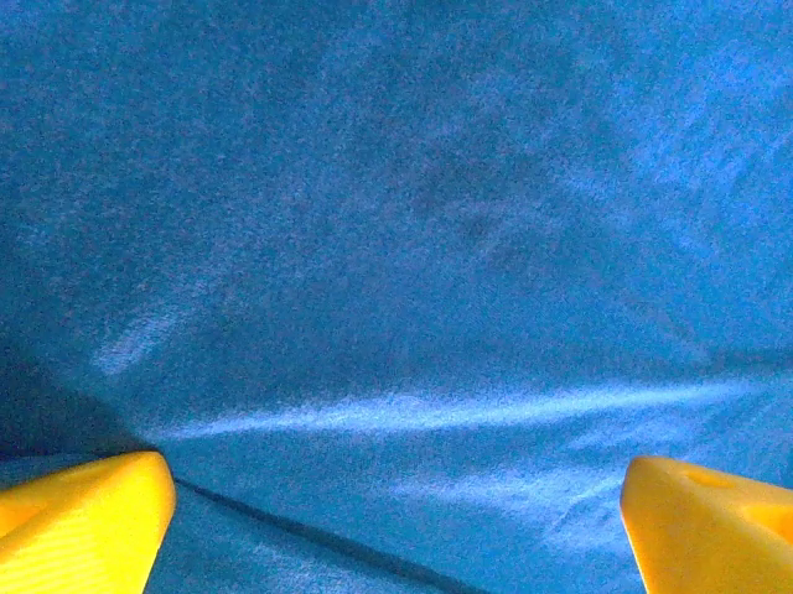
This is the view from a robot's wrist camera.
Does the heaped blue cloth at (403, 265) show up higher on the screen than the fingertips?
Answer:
yes
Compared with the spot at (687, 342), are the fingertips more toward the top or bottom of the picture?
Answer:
bottom
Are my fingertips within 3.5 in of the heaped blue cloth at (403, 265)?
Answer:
yes
